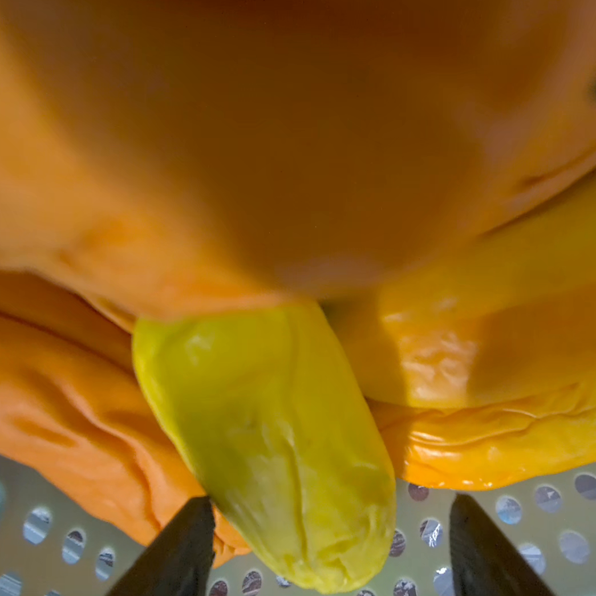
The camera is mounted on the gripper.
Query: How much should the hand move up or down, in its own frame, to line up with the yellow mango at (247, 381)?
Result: Go 3.9cm up.
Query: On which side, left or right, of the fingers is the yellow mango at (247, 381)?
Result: I'm going with left.
